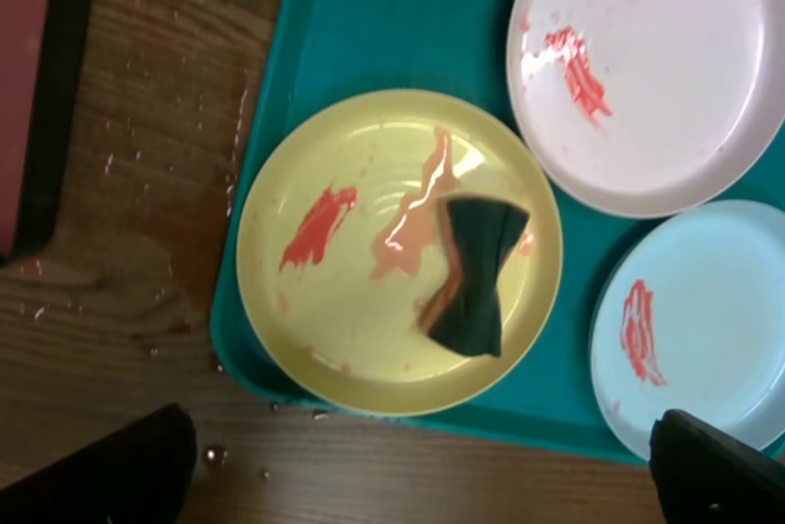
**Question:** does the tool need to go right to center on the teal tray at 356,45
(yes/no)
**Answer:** no

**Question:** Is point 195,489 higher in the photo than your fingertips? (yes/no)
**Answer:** no

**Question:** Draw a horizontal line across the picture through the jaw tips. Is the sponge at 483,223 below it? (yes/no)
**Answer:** no

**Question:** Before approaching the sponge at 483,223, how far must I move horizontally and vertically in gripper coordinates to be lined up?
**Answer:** right: 3.3 cm; down: 2.4 cm

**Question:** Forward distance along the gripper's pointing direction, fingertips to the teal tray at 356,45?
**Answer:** 22.0 cm

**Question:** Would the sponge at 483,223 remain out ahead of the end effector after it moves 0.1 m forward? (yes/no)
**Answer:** yes

